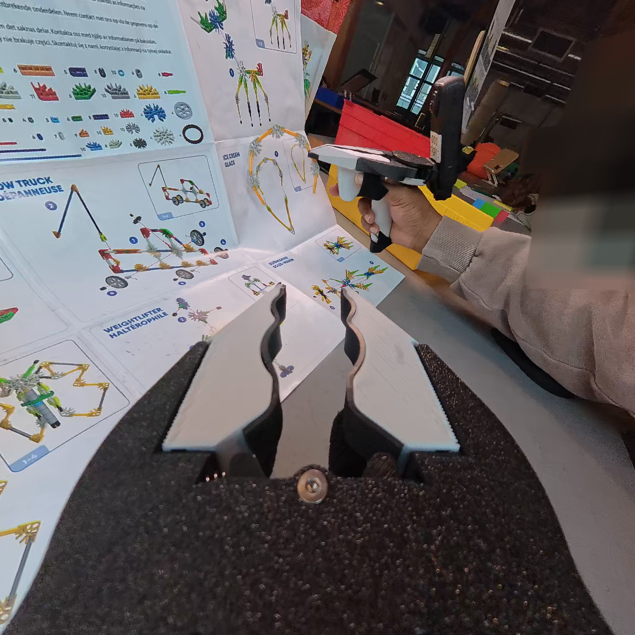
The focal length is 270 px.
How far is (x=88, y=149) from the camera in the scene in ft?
0.707

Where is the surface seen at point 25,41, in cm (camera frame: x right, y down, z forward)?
(-18.7, -17.7, 17.1)

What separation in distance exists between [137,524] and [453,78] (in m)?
0.418

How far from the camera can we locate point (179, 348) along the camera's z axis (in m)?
0.214

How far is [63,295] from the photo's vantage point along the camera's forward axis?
212 mm

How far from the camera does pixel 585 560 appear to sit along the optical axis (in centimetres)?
20.0

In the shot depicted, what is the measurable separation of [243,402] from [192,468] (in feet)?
0.063

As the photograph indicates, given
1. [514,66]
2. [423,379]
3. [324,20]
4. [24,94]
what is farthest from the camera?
[514,66]

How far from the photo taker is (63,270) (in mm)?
222

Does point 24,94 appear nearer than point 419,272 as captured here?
Yes

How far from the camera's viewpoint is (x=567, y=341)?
0.308 m

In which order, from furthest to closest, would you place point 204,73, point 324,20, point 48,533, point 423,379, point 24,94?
point 324,20 > point 204,73 > point 24,94 > point 48,533 > point 423,379

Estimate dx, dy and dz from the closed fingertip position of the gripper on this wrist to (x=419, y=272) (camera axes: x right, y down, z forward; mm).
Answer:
(184, -67, 328)

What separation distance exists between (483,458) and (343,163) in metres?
0.352

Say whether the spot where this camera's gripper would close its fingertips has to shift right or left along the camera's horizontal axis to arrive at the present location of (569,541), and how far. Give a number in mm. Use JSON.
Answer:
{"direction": "right", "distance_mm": 196}

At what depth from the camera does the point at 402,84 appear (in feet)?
15.069

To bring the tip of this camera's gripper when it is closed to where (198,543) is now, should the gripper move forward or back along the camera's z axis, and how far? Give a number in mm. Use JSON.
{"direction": "back", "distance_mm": 108}

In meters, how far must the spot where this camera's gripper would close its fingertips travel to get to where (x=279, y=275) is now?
0.187

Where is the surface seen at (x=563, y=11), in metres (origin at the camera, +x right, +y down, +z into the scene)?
(3.542, -4.403, 3.833)

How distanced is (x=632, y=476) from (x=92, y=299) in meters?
0.552

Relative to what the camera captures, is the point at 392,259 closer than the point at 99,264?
No

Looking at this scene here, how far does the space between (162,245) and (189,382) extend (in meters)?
0.252

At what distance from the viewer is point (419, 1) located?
13.337ft

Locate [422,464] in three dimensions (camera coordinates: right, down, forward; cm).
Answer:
(2.4, 3.3, 6.0)

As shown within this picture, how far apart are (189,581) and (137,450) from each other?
3.2 centimetres

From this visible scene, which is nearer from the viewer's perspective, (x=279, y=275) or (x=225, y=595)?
(x=225, y=595)

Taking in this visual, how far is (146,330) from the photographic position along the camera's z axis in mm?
215
